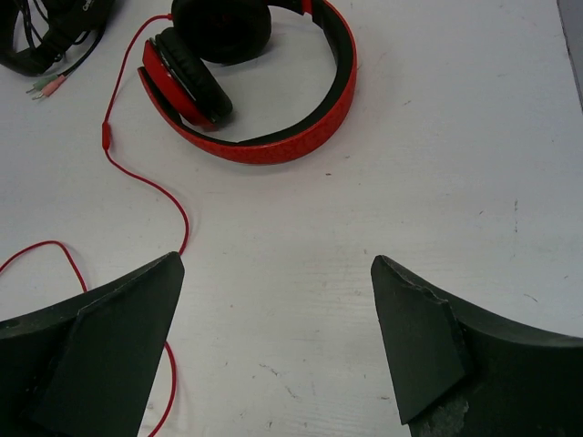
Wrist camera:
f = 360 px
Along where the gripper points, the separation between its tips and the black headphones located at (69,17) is 0.36m.
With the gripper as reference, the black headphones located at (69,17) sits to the left.
